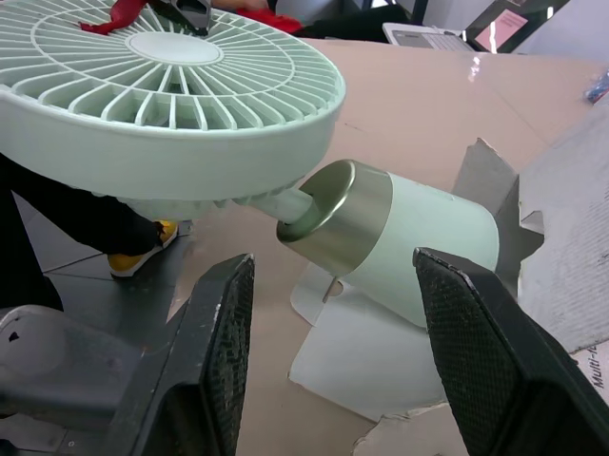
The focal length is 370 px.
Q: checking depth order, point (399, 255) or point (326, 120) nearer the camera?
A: point (326, 120)
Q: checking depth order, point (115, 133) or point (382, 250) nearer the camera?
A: point (115, 133)
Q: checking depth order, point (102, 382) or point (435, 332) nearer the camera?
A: point (435, 332)
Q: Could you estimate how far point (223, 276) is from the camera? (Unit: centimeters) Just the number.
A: 7.8
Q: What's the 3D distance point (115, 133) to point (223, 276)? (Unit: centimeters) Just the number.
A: 4.9
